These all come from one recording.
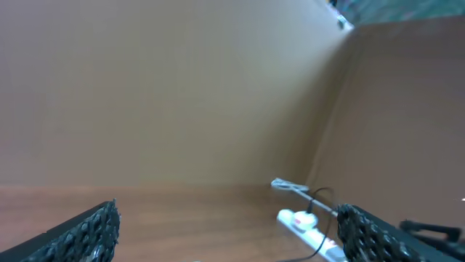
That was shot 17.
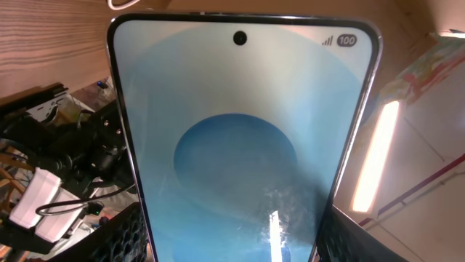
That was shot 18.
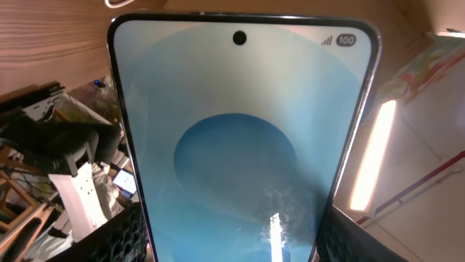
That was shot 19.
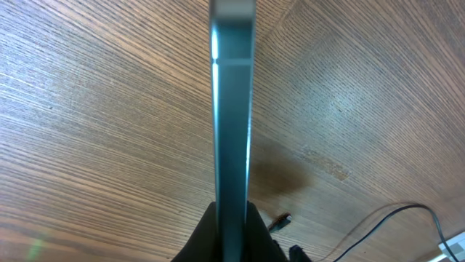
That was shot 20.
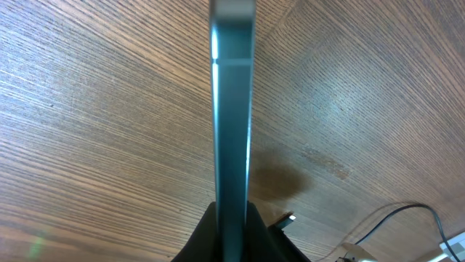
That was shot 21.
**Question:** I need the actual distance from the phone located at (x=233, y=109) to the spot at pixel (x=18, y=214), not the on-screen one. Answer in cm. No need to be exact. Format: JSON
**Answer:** {"value_cm": 31}

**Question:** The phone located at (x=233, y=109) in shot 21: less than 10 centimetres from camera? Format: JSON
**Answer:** {"value": true}

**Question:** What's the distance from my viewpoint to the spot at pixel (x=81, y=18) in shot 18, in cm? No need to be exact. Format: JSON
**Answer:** {"value_cm": 44}

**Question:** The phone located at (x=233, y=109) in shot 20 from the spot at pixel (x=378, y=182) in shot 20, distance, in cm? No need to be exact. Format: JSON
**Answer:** {"value_cm": 31}

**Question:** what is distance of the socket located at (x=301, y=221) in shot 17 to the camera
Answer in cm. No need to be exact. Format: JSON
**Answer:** {"value_cm": 64}

